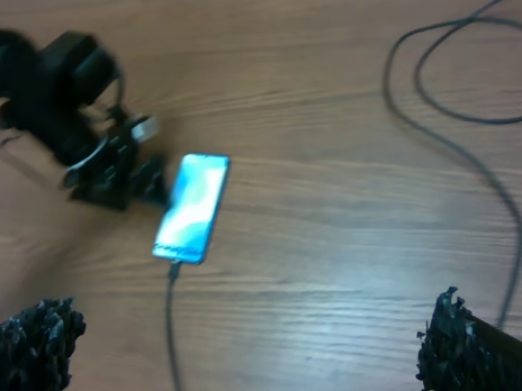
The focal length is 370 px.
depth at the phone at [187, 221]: 50.2cm.
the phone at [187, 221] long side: 15.8cm.
